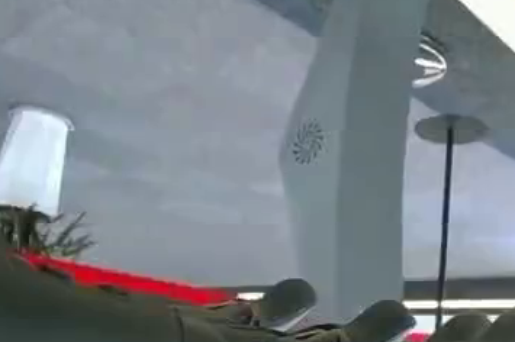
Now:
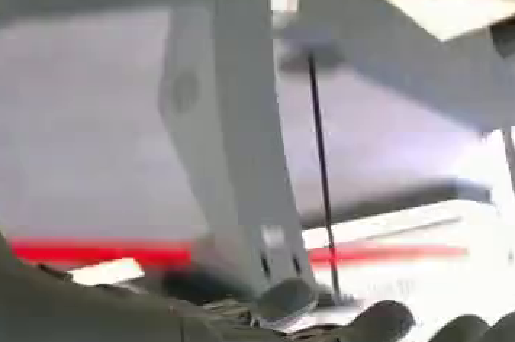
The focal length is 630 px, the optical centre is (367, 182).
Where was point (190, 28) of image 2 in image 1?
[324, 80]
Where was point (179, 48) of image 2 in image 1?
[311, 98]
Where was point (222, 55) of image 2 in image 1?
[353, 112]
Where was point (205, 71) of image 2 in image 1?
[332, 126]
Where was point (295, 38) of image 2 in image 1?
[437, 103]
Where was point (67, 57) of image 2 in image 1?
[214, 90]
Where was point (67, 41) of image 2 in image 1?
[216, 75]
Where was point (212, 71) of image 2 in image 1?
[339, 127]
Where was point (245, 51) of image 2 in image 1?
[379, 111]
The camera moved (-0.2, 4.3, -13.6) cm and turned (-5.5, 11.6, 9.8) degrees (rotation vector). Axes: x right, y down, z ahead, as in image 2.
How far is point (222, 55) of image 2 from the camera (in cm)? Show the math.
Match in image 1: (353, 112)
Lens distortion: small
Without the rotation = (353, 112) rotated by (5.5, -11.6, -9.8) degrees = (205, 62)
Disparity in x = 205 - 222 = -17 px
Pixels from centre = 205 - 367 = -162 px
Depth = (focal length * move right - pixels from centre * move ahead) / disparity = (630 * (-0.2) - (-162) * (-13.6)) / (-17) = (-126 - 2203.2) / (-17) = -2329.2 / (-17) = 137.0 cm
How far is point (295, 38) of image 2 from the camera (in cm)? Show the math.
Match in image 1: (437, 103)
Lens distortion: small
Without the rotation = (437, 103) rotated by (5.5, -11.6, -9.8) degrees = (290, 41)
Disparity in x = 290 - 295 = -5 px, too small to triangulate
Depth ~ 240.3 cm
